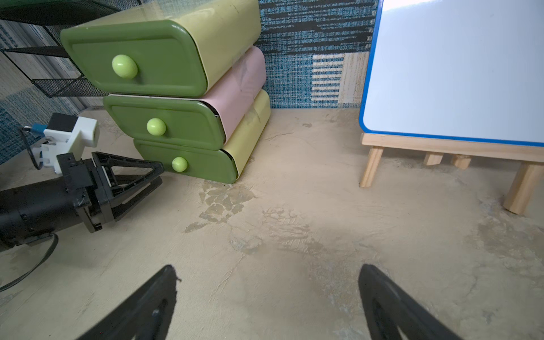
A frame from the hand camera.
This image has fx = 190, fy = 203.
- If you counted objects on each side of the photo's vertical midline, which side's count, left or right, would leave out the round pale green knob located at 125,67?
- Right
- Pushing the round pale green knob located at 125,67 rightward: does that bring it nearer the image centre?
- Yes
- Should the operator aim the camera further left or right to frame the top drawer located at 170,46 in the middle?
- Left
